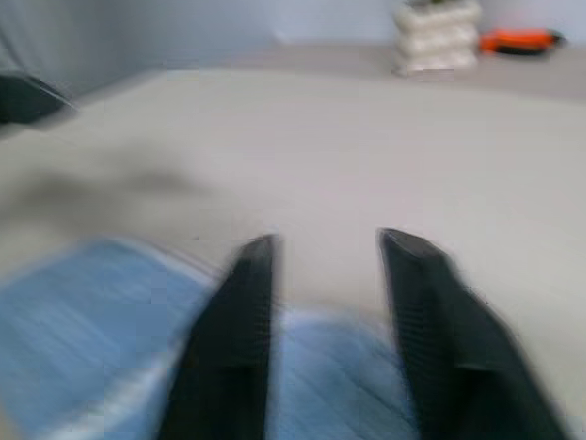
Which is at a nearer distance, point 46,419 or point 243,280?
point 243,280

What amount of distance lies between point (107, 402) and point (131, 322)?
0.144 feet

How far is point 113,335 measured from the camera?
20.7 centimetres

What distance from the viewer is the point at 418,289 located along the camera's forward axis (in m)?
0.08

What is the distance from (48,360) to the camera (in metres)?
0.20

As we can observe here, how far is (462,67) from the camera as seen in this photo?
1.538 feet

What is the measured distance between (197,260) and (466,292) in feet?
0.66

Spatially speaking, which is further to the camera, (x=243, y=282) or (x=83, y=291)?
(x=83, y=291)

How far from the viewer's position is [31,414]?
0.18 meters

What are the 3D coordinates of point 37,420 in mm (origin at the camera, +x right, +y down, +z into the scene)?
(-119, 93, 180)

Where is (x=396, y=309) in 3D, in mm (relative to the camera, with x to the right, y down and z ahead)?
(22, 19, 86)

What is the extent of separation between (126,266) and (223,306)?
200 mm

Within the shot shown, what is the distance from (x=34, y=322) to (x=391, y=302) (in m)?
0.23

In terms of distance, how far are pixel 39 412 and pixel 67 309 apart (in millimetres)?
63

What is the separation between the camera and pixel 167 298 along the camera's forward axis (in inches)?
8.70

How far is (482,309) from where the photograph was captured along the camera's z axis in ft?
0.22

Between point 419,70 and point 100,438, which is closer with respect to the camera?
point 100,438

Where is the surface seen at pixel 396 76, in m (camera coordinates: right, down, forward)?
(0.125, -0.174, 0.480)

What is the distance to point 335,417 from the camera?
14.5cm

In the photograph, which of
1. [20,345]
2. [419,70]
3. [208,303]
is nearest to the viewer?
[208,303]

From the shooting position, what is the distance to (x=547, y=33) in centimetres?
49.6

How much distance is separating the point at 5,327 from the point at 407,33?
18.58 inches

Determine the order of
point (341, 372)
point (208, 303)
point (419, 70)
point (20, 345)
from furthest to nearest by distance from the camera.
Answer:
point (419, 70) → point (20, 345) → point (341, 372) → point (208, 303)
